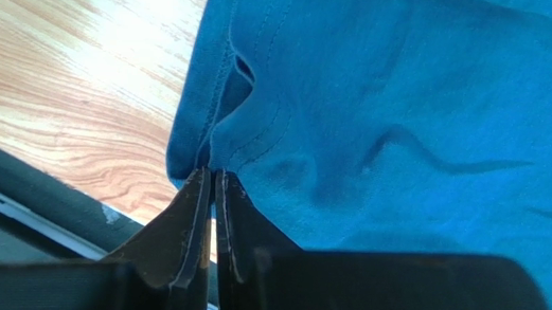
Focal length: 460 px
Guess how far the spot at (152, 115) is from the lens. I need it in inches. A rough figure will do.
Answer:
7 inches.
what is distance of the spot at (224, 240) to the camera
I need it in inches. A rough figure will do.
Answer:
4 inches.
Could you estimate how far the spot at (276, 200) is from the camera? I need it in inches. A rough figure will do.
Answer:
7 inches.
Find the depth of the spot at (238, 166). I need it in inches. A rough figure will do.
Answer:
7 inches.
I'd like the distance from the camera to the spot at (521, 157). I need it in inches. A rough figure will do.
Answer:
7 inches.
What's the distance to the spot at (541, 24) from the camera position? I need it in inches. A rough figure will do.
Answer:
6 inches.
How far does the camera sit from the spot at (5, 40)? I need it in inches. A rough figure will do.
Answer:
6 inches.
